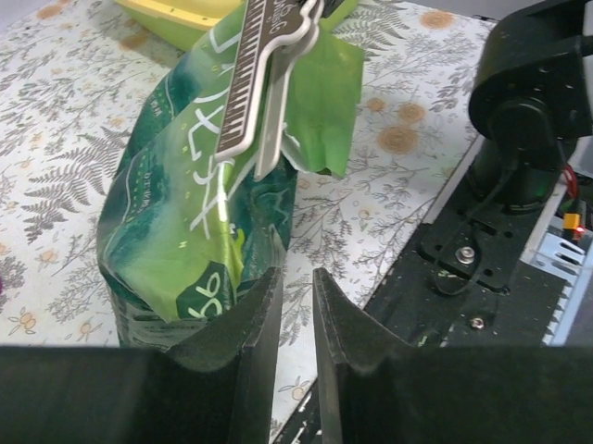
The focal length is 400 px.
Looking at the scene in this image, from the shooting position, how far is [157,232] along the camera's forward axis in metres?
0.19

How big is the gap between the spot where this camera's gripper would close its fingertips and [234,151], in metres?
0.06

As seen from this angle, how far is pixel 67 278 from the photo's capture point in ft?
1.17

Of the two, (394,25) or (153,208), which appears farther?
(394,25)

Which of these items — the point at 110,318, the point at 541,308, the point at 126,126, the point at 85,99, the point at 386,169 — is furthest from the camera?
the point at 85,99

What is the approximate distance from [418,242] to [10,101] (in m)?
0.54

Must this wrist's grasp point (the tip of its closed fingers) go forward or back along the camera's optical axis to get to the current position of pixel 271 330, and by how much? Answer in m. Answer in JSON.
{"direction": "back", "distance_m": 0.050}

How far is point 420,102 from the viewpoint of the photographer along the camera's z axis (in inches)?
16.68

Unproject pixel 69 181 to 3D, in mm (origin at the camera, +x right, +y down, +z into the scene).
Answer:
(-240, -43, 423)

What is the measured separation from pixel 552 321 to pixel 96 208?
409mm

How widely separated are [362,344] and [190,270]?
108mm

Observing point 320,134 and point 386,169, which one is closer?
point 320,134

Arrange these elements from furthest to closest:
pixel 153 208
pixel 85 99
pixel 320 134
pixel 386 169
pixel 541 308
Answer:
pixel 85 99, pixel 386 169, pixel 541 308, pixel 320 134, pixel 153 208

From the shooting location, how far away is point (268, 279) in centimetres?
12.8

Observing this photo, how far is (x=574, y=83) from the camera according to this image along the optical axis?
217mm

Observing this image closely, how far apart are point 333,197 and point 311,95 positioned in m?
0.13

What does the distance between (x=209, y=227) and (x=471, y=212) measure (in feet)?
0.78

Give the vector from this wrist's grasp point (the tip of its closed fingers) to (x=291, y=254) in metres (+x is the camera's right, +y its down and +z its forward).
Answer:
(-0.005, 0.008, 0.191)

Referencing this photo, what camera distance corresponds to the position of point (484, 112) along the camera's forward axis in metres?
0.26

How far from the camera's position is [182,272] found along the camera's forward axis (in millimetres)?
170

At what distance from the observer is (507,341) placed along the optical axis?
0.27 m

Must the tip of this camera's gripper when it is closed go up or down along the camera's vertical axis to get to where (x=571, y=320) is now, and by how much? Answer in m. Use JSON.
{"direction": "down", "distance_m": 0.050}

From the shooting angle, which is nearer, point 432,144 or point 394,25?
point 432,144

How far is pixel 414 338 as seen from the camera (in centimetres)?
28.7

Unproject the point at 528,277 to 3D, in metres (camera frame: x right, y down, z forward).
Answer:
(0.177, 0.042, 0.297)

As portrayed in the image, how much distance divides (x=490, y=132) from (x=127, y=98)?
0.42 metres

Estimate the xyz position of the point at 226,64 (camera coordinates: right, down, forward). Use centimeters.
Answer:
(-4.0, -9.0, 22.9)
